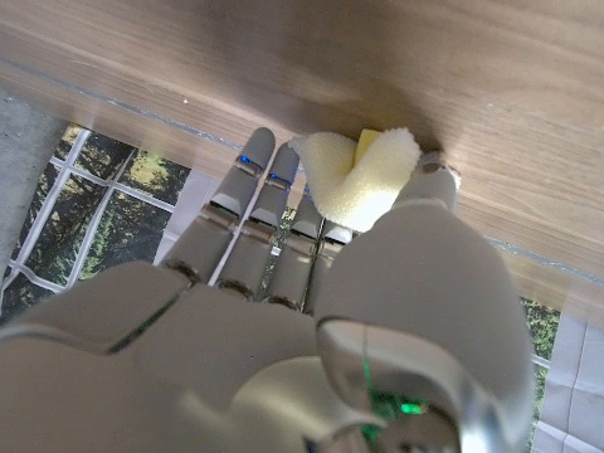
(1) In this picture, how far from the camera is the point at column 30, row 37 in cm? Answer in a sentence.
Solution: The depth of the point at column 30, row 37 is 21.1 centimeters.
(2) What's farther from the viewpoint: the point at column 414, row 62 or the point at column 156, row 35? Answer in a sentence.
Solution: When the point at column 414, row 62 and the point at column 156, row 35 are compared by camera distance, the farther is the point at column 156, row 35.
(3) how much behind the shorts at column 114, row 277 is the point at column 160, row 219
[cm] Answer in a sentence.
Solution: I'd need a view that shows the shorts, and this one doesn't.
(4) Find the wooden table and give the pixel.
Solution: column 566, row 113
